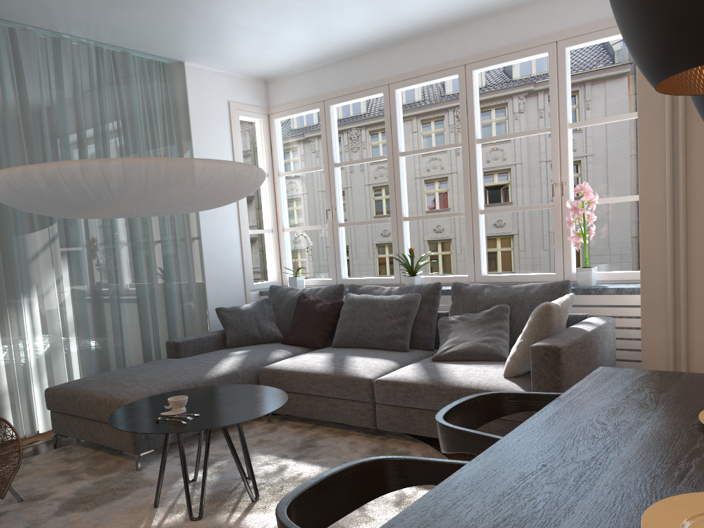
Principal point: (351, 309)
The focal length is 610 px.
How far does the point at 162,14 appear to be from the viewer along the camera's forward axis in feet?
13.2

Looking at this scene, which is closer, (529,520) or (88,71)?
(529,520)

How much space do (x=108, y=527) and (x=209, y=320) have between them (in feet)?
8.89

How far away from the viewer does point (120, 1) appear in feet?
12.4

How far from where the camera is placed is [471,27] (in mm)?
4513

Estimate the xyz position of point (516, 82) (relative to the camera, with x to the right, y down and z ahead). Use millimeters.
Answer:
(15556, -21435, 57438)

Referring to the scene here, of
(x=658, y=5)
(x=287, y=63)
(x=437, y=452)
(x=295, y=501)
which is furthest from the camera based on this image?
(x=287, y=63)

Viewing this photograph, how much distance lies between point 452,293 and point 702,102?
282 centimetres

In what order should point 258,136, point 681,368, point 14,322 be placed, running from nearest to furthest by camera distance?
1. point 681,368
2. point 14,322
3. point 258,136

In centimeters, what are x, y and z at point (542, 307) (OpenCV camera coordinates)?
(97, -1, 310)

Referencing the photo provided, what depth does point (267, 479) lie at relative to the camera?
317cm

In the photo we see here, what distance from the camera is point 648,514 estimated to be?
1074 mm

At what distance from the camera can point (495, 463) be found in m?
1.41

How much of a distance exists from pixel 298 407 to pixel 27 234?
214cm

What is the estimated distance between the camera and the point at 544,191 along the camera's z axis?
57277mm

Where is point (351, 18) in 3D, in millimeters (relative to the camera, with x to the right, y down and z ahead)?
(-2, -2075, 4338)

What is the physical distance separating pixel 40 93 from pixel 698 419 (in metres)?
4.30

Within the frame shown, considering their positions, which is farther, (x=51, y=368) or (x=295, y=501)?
(x=51, y=368)

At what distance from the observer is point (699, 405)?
1.73 m

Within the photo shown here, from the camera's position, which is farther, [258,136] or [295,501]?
[258,136]

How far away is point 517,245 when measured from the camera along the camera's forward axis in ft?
194

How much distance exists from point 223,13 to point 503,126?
59.0m

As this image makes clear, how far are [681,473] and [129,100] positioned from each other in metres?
4.57
